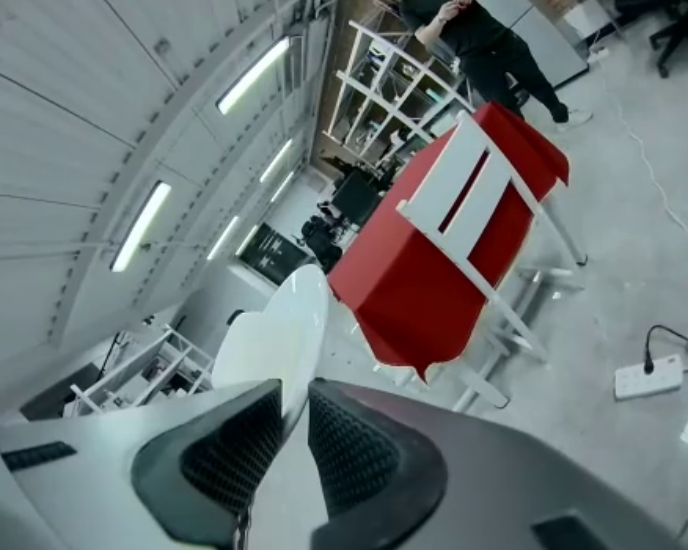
**Looking at this photo, what's the depth of the spot at pixel (x=454, y=252)? [mm]**
589 millimetres

**Which object, the spot at pixel (x=465, y=308) or the spot at pixel (x=255, y=71), has more distance to the camera?**
the spot at pixel (x=255, y=71)

**Report the depth value at the spot at pixel (x=385, y=278). [mm]**
573 millimetres

**From this vantage point, how far off is the spot at pixel (x=395, y=324)? [mm]**
588 millimetres

